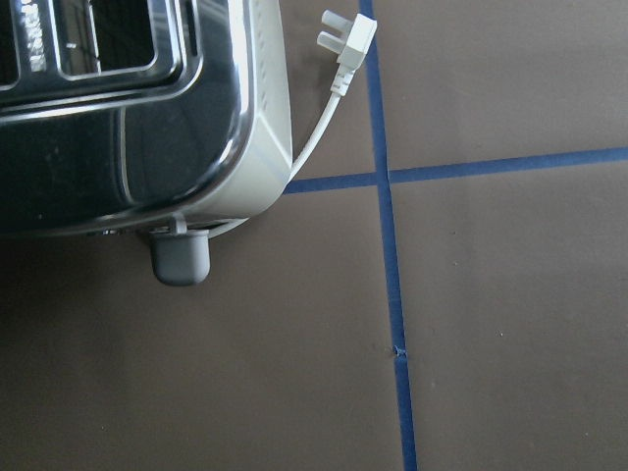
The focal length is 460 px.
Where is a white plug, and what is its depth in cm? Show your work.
Position in the image: (351, 44)
Opposite edges: (317, 41), (363, 60)
Span in the image = sqrt((363 - 317)^2 + (60 - 41)^2) = 50 px
Real span ≈ 3.5 cm
Depth = focal length * real span / span in the image = 460 * 3.5 / 50 = 32.2 cm
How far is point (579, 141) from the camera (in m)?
0.337
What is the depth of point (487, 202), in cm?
34.1
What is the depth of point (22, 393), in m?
0.362
